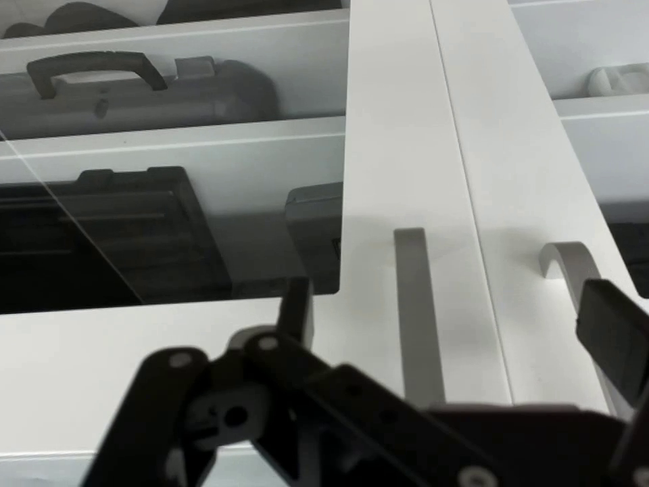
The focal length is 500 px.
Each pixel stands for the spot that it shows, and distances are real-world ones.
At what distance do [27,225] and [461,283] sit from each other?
0.382 m

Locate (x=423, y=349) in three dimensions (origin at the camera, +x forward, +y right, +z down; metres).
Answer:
(0.172, 0.035, 0.037)

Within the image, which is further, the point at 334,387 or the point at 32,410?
the point at 32,410

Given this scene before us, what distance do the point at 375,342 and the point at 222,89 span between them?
0.414 m

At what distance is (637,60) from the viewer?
55.6 cm

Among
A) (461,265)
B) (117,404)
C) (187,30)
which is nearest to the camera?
(117,404)

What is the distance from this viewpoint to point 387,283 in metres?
0.225

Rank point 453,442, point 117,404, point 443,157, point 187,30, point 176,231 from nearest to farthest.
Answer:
point 453,442
point 117,404
point 443,157
point 176,231
point 187,30

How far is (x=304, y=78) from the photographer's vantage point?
599mm

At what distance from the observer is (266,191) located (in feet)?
1.493

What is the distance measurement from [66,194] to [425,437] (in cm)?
43.1

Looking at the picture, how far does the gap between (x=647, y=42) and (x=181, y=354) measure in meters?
0.635

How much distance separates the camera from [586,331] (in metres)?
0.151

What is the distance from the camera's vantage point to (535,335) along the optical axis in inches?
7.93

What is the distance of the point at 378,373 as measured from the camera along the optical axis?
0.196 metres

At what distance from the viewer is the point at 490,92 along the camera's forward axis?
319 millimetres

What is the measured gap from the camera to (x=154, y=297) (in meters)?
0.503

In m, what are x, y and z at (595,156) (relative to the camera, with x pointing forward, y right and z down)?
(0.399, 0.224, -0.072)

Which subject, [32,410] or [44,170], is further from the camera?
[44,170]

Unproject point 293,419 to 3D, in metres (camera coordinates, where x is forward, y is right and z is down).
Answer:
(0.100, -0.006, 0.035)

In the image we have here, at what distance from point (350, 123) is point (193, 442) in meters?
0.234

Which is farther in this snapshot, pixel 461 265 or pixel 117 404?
pixel 461 265

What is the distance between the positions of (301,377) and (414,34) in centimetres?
34.1
